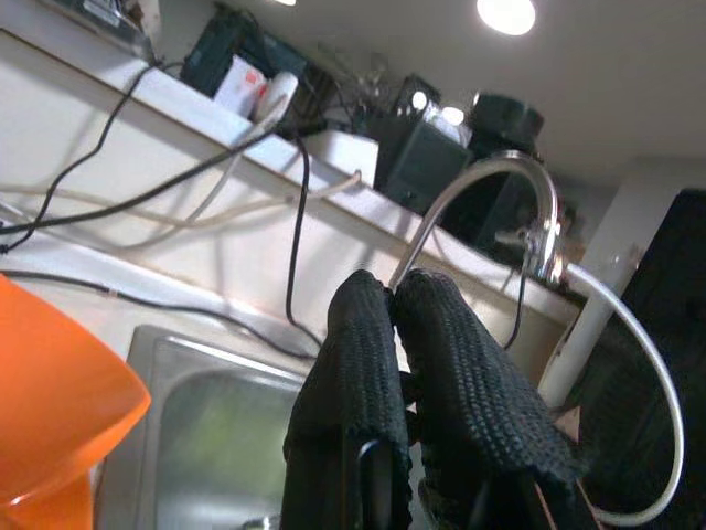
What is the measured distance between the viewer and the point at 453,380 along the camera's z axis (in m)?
0.06

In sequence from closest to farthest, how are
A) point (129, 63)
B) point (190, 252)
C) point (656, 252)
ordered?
point (129, 63) < point (190, 252) < point (656, 252)

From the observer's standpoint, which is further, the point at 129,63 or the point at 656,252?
the point at 656,252

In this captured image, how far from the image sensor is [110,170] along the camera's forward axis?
462 mm

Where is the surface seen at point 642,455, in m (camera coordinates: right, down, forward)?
(0.344, 0.228, 0.536)

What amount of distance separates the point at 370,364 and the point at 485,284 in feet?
2.12

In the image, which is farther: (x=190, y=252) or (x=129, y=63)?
(x=190, y=252)

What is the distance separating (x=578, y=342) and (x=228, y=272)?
51.8 cm

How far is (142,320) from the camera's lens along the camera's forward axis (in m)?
0.47

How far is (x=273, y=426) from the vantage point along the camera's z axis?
0.50m

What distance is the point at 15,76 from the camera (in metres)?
0.42

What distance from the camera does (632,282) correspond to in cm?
63.8

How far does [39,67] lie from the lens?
422mm

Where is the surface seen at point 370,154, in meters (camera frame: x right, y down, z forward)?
(0.015, -0.132, 0.525)

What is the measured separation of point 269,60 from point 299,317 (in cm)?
32.4

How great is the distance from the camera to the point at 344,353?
0.07 meters

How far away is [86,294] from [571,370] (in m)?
0.64

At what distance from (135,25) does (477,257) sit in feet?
1.61

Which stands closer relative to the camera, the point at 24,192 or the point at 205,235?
the point at 24,192

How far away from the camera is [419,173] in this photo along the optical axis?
27.42 inches

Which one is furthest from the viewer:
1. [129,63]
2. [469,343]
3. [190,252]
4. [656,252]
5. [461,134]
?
[461,134]

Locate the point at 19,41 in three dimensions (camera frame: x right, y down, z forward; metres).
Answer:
(-0.314, -0.209, 0.411)

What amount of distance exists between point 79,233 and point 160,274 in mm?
93
